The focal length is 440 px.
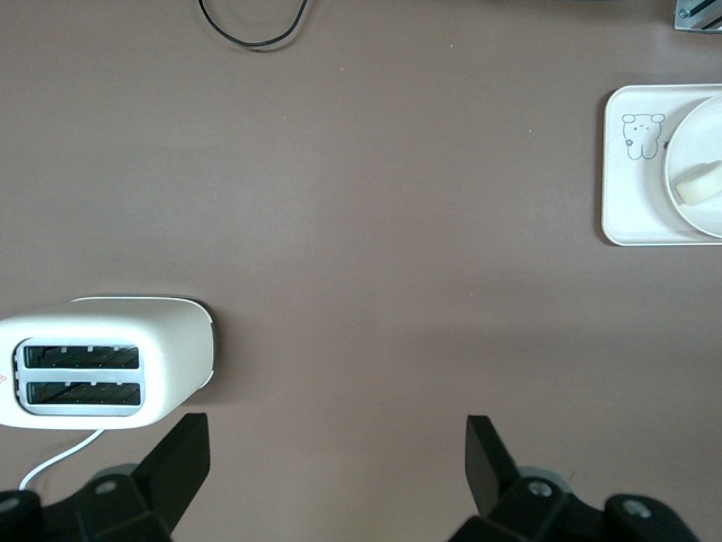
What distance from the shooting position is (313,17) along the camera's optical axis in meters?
0.605

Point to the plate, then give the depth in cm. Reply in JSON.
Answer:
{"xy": [690, 153], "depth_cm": 61.3}

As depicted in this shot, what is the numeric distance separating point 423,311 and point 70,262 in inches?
20.41

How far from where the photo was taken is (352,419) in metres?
0.648

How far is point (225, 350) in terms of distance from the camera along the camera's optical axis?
641mm

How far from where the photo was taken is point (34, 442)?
0.650m

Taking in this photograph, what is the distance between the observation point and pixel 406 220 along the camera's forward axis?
62.6 centimetres

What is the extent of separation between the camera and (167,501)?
0.121 meters

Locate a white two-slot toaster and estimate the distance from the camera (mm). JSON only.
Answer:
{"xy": [102, 361], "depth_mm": 509}

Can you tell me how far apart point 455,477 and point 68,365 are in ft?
1.777

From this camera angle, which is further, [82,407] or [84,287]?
[84,287]

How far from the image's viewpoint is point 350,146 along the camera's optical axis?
61.8 centimetres

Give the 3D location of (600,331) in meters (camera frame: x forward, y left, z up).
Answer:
(0.639, -0.347, -0.082)

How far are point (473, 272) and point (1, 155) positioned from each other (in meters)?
0.695

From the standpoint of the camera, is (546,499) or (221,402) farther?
(221,402)

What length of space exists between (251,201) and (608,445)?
0.641 metres

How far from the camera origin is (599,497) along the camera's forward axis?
0.657 m

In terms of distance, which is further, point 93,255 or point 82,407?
point 93,255

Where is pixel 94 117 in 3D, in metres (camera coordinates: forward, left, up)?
(0.615, 0.383, 0.224)
